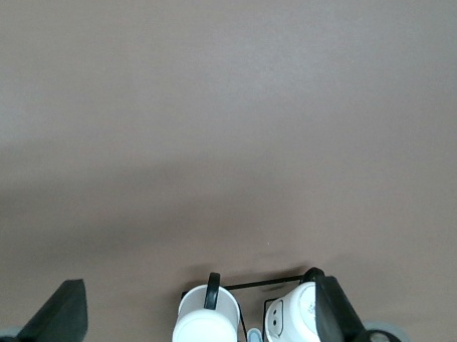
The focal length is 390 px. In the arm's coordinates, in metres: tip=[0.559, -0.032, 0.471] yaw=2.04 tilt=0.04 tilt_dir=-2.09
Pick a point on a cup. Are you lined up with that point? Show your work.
Cup: pixel (206, 331)
Going straight down, the gripper lands at: (224, 155)
Error right in the picture: about -0.024 m
Error up in the picture: about -0.215 m
Picture right, in the arm's axes = (cos(yaw), sin(yaw)) = (cos(2.04), sin(2.04)) = (-0.452, 0.892)
Picture up, in the arm's axes = (-sin(yaw), cos(yaw)) = (-0.892, -0.452)
Move = error right * picture right + error up * picture up = -0.024 * (-0.452, 0.892) + (-0.215) * (-0.892, -0.452) = (0.203, 0.076) m
Target = tip + move = (0.559, -0.032) + (0.203, 0.076) = (0.762, 0.044) m
Distance to move = sqrt(0.203^2 + 0.076^2) = 0.217 m
Lined up (within 0.02 m)? 0.217 >= 0.02, so no
